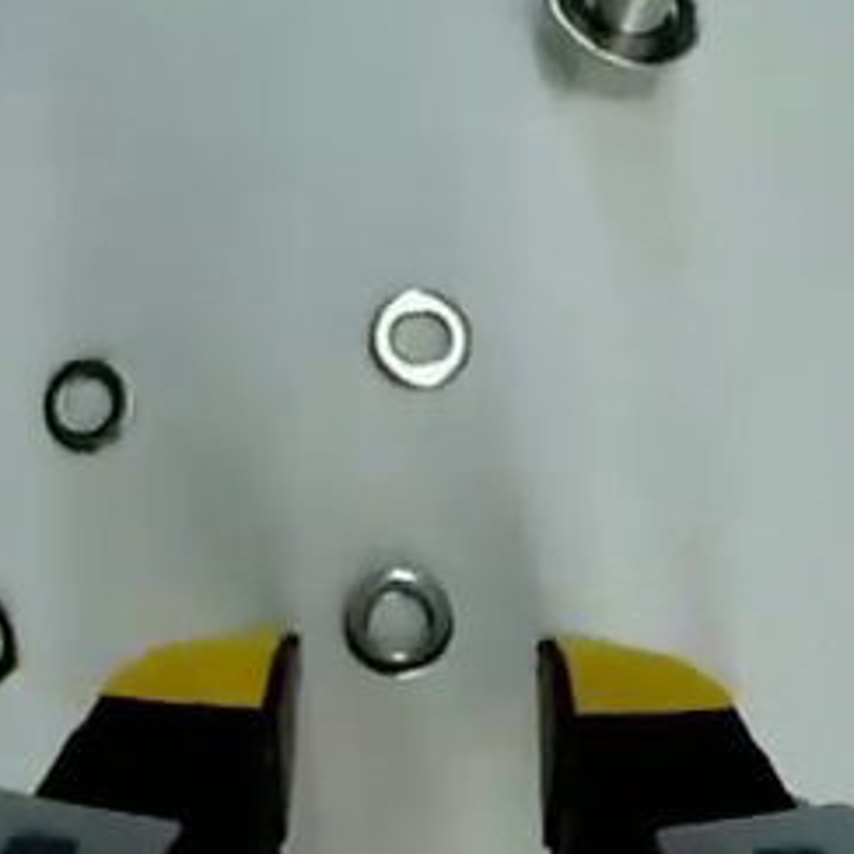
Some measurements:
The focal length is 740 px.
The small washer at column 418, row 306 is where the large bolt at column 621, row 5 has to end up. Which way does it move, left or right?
left
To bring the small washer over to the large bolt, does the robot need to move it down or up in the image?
up
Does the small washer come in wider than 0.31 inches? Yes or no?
yes
